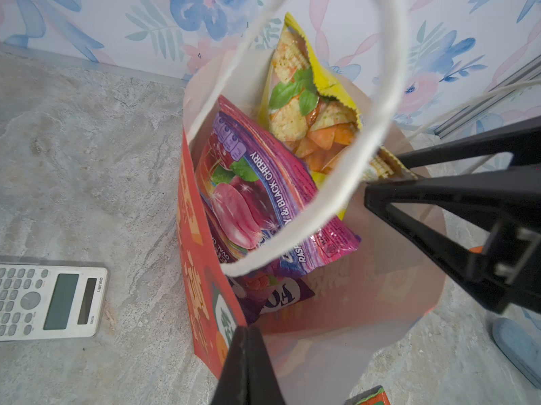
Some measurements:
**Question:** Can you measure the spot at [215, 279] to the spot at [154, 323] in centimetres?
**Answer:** 25

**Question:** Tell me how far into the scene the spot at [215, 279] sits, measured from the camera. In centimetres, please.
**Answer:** 11

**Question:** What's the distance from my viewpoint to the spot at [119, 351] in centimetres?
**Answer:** 27

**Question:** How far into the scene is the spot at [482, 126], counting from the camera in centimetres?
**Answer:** 75

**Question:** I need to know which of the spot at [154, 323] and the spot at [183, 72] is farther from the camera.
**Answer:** spot at [183, 72]

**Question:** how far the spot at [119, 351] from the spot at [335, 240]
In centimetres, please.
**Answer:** 30

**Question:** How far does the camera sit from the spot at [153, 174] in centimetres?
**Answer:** 37

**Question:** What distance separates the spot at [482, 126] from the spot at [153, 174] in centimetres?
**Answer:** 93

